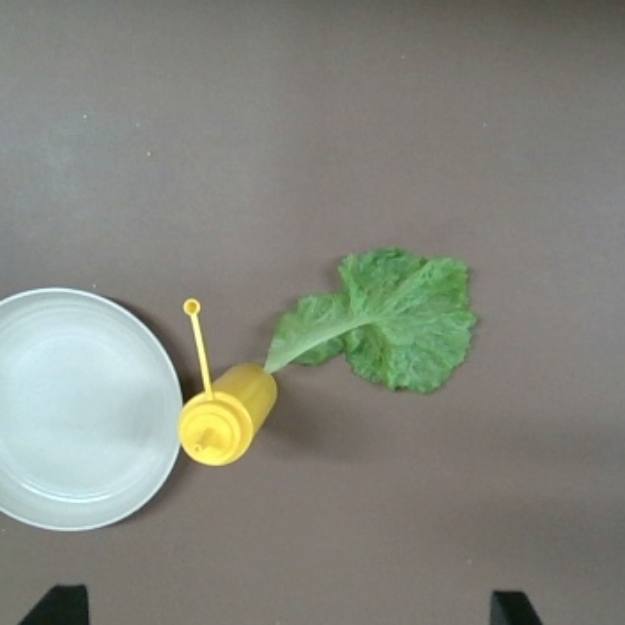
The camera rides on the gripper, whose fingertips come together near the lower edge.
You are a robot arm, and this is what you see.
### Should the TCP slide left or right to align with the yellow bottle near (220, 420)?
left

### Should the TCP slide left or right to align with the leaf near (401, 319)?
right

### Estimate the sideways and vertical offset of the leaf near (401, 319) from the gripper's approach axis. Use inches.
right: 2.4 inches; up: 1.8 inches

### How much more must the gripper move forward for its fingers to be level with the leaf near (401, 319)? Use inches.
about 15.1 inches

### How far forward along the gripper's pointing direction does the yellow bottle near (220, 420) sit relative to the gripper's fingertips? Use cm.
about 25.6 centimeters

